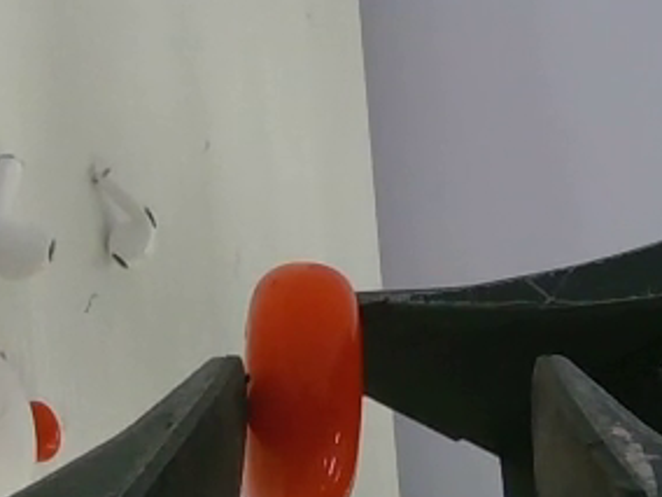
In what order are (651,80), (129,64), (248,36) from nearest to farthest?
(129,64)
(248,36)
(651,80)

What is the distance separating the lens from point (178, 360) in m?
0.343

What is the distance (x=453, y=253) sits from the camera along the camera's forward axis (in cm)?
82.6

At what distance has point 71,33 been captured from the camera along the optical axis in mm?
282

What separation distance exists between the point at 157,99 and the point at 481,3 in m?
0.531

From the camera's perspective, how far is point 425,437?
2.754 feet

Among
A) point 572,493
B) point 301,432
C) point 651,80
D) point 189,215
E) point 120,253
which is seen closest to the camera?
point 572,493

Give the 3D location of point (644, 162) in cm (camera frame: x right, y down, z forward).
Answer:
(27.6, -7.6, 78.1)

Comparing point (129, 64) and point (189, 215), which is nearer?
point (129, 64)

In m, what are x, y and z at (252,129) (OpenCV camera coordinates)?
(-0.038, -0.058, 0.452)

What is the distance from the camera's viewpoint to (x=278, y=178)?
49.3cm

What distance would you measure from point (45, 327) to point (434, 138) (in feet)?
1.987

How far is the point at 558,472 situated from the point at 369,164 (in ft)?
2.126

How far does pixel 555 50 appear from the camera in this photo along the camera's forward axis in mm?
793

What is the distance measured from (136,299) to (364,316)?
140 mm

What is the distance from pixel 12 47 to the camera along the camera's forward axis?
25.0 centimetres

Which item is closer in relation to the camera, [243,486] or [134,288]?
[243,486]

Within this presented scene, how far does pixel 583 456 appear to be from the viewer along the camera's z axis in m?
0.105

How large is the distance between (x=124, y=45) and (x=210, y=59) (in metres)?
0.088

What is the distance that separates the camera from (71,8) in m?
0.283

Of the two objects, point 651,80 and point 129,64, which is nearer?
point 129,64

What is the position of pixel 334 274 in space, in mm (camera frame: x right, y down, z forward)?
(1, 5, 166)

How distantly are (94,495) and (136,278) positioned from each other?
0.227 meters
